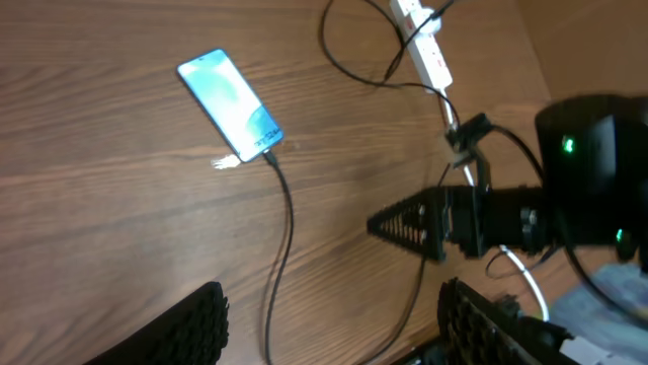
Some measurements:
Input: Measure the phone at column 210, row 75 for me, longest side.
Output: Approximately 0.156 metres.
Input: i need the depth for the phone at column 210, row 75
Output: Estimated at 0.451 metres.
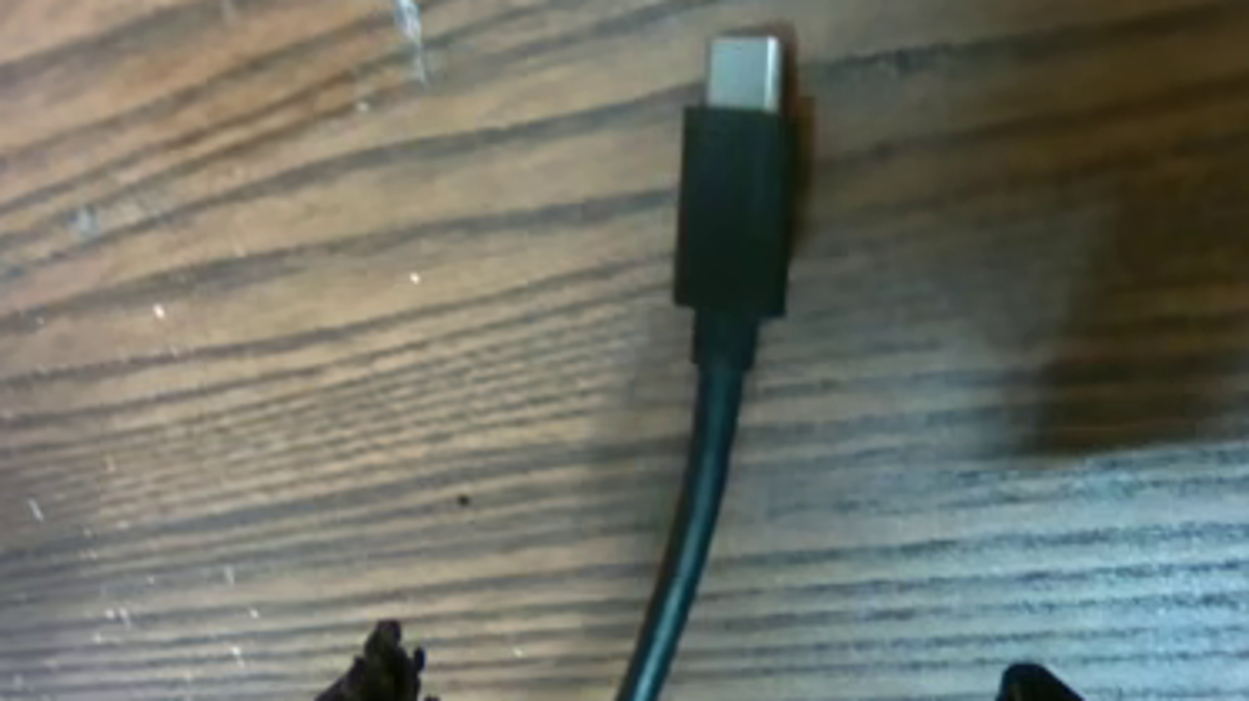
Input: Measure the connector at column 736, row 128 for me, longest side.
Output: Approximately 0.032 metres.
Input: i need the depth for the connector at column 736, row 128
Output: Estimated at 0.104 metres.
